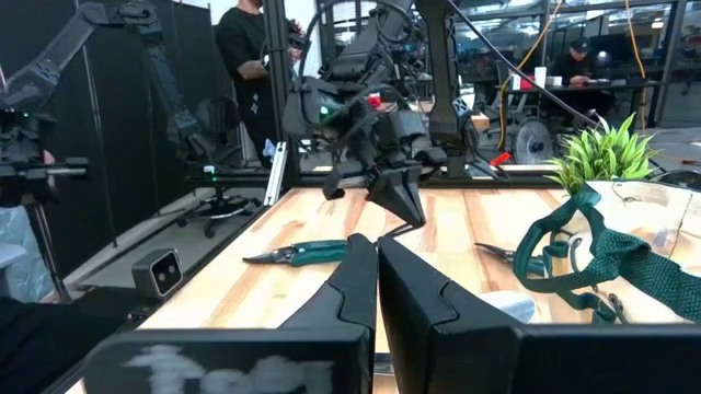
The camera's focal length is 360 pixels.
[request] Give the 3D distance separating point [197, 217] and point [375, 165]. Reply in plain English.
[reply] Roughly 281.0 cm.
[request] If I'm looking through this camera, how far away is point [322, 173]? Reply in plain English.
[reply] Depth: 86.0 cm.
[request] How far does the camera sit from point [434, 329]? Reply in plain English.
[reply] Roughly 6.1 cm.
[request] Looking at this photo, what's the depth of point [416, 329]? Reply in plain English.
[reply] Close to 7.0 cm.
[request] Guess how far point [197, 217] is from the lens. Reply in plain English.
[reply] About 294.1 cm.
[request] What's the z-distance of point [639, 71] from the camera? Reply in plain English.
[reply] 334.9 cm.
